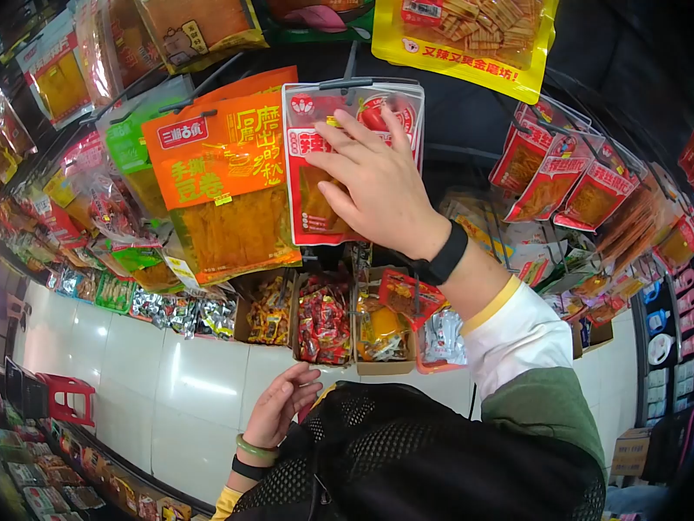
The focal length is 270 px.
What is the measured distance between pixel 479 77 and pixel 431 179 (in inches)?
18.82

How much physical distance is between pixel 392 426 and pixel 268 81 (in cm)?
41.0

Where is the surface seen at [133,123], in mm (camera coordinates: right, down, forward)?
(-286, -185, 236)

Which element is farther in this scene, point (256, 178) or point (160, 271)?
point (160, 271)

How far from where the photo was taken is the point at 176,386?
149.63 inches

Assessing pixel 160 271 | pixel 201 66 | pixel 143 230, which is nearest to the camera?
pixel 201 66

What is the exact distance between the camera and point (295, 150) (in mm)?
286

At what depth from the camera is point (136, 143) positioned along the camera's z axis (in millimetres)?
260

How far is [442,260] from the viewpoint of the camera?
238mm

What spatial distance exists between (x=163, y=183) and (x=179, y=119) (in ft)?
0.263

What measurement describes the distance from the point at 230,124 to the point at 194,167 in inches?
2.60

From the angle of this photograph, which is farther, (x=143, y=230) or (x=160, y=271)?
(x=160, y=271)

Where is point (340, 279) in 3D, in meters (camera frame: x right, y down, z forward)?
(-0.029, 0.079, 1.126)

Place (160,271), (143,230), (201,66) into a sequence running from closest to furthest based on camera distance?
(201,66), (143,230), (160,271)

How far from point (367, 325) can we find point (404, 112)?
0.986m

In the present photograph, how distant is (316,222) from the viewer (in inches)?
14.38

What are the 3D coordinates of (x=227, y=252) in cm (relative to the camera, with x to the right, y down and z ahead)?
(-16.6, -1.1, 34.7)

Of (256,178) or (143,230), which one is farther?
(143,230)

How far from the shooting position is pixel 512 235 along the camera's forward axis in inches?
21.31

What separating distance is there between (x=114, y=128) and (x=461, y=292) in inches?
19.30

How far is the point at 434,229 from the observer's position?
0.790 feet

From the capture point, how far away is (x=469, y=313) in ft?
0.849

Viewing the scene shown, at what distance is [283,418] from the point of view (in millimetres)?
359
